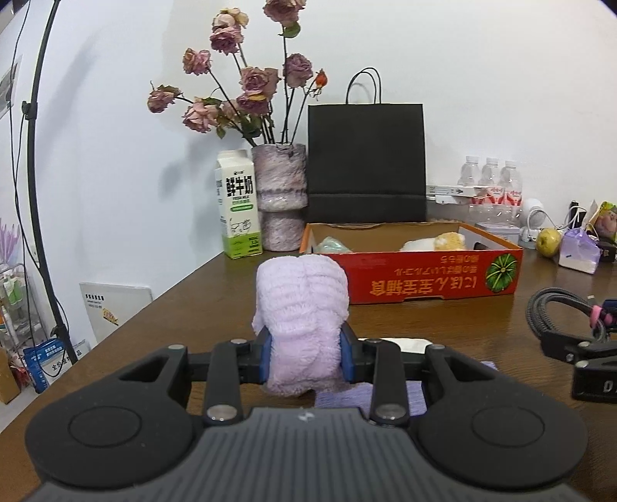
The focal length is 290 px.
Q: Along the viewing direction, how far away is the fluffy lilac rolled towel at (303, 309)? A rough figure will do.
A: 14 cm
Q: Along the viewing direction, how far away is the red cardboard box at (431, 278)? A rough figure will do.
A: 35 cm
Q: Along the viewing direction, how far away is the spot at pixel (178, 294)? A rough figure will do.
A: 43 cm
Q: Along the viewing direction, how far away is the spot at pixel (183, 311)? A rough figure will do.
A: 37 cm
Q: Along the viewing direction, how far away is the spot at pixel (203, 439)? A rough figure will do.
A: 5 cm
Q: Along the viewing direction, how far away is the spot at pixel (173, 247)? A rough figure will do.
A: 82 cm
